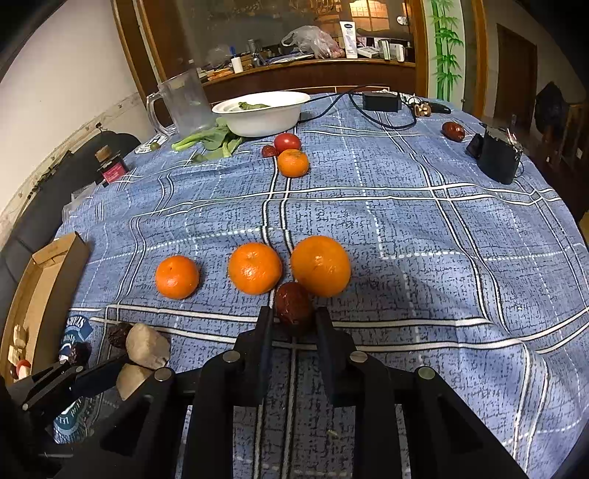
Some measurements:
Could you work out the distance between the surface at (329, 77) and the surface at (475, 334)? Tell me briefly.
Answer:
~880 millimeters
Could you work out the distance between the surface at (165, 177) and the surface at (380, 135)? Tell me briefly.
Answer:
~295 millimeters
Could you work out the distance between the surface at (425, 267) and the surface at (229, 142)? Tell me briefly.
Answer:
~320 millimeters
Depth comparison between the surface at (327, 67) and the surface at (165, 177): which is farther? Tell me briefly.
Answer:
Farther: the surface at (327, 67)
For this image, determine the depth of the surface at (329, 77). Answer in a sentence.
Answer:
It's about 633 millimeters away.
